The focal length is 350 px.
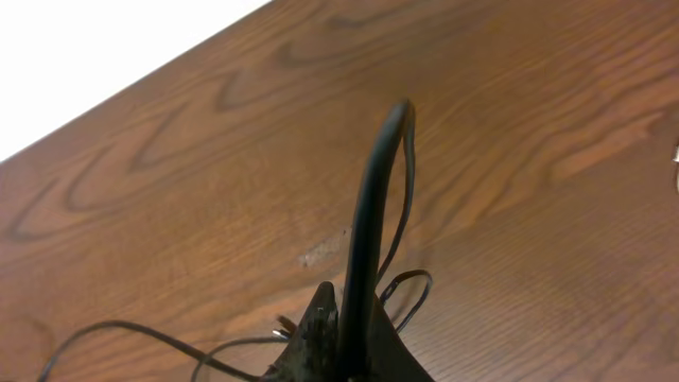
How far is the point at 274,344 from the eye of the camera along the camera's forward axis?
1.206ft

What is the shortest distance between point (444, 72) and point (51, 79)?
0.45m

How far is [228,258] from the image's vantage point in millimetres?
391

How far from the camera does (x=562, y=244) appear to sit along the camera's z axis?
0.33 metres

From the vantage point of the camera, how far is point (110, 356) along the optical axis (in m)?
0.40

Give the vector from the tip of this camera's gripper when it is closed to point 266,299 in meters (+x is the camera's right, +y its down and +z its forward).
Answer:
(-0.076, 0.086, 0.282)

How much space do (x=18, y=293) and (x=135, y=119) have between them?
0.27m

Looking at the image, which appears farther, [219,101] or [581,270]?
[219,101]

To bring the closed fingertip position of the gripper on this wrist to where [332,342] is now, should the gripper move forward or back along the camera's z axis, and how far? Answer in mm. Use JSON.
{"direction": "back", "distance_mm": 31}

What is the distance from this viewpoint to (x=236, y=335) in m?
0.38

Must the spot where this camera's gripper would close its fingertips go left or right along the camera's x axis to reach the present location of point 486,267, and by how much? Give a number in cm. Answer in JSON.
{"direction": "right", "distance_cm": 14.9}

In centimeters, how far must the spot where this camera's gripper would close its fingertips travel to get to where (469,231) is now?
28.8

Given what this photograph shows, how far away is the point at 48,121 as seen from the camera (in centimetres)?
44.7

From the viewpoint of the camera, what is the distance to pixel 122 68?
42.2 centimetres

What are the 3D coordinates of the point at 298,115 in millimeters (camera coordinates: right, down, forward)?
(-44, -87, 402)

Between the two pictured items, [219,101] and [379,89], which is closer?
[379,89]

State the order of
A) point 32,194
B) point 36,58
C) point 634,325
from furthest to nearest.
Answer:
point 32,194 → point 36,58 → point 634,325

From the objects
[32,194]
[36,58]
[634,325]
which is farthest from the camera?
[32,194]

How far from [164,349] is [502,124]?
0.45 m

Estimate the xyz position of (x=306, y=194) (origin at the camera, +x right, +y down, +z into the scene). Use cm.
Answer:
(-3.4, 0.6, 38.6)

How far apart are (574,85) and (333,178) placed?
0.880ft

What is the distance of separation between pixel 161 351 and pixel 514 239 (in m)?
0.40

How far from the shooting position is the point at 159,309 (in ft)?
1.30

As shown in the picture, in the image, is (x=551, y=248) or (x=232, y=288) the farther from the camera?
(x=232, y=288)

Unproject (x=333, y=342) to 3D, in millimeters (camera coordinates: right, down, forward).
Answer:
(-1, 29, 64)

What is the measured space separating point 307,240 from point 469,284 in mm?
173

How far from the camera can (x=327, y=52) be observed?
0.41 meters
